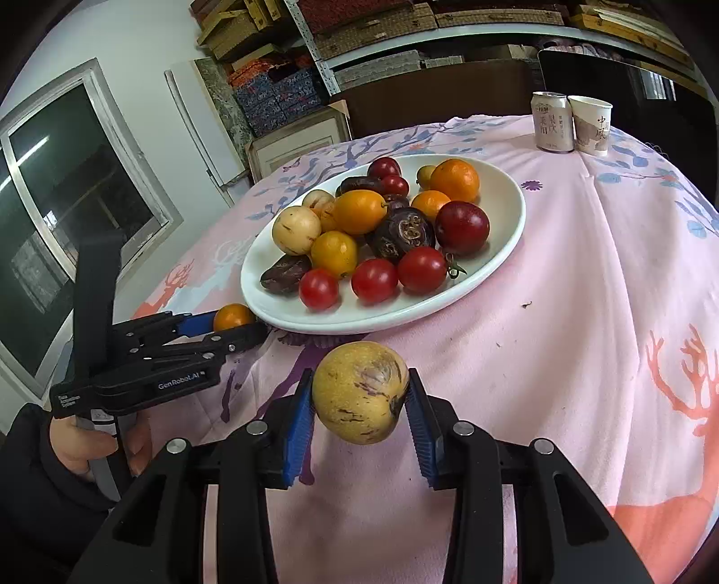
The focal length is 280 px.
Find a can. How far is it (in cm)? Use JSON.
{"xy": [552, 122], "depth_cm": 25.2}
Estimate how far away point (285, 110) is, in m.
1.19
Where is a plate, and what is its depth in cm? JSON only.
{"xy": [503, 199], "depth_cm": 19.4}
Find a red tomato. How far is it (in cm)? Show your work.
Pixel: (375, 276)
Edges: (352, 286), (397, 275)
Apparent span = √((397 - 352)² + (286 - 275)²) = 46 px
Actual span ≈ 3.0 cm
Depth = focal length · actual span / apparent span = 280 · 3.0 / 46 = 18.3 cm
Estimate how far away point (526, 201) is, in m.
0.22
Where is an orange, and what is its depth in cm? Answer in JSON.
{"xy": [455, 177], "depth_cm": 21.0}
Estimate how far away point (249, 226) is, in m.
0.41
